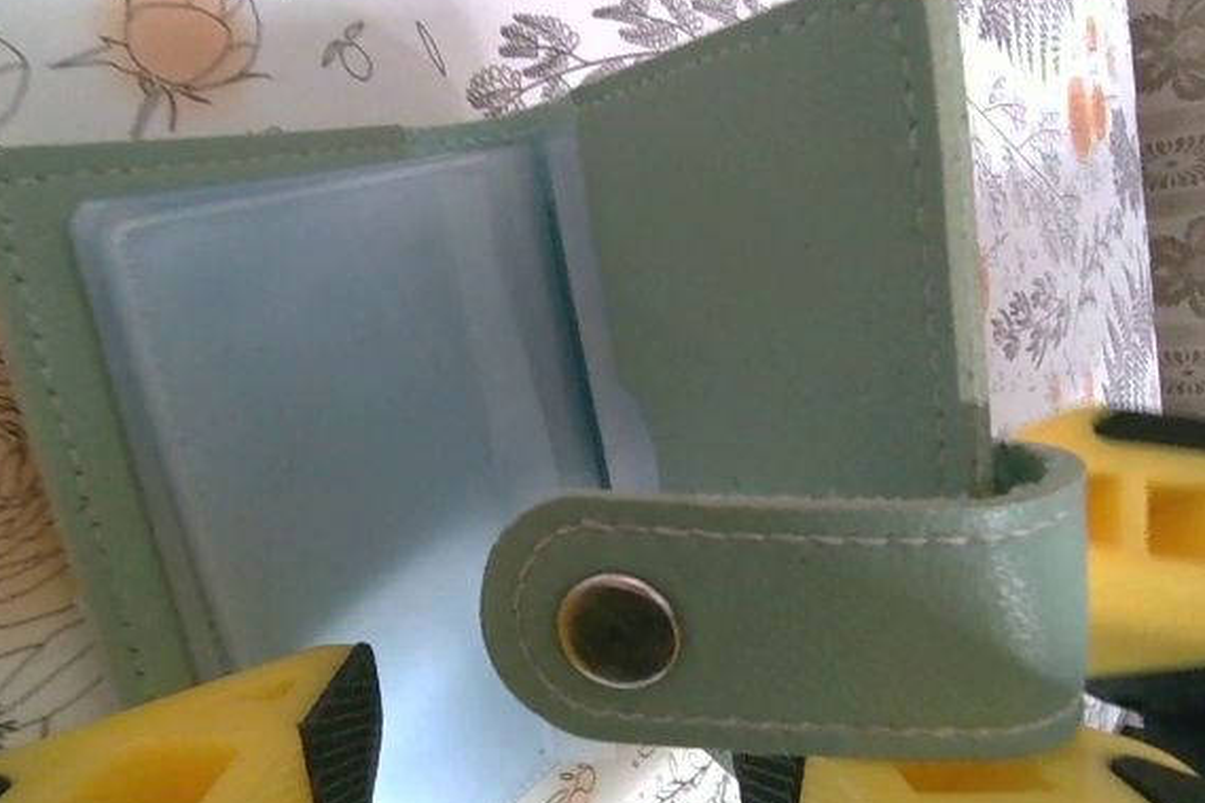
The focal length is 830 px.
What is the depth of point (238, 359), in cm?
9.7
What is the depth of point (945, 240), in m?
0.079
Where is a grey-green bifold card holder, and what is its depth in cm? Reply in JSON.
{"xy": [640, 333], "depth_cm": 11.9}
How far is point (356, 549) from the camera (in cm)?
10.9
